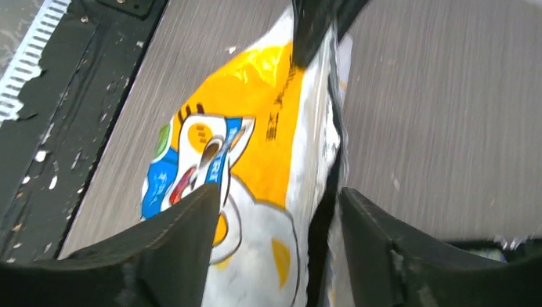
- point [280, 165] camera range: 17.7 centimetres.
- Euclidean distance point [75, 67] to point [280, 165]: 35.6 centimetres.
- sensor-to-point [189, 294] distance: 11.4 centimetres.
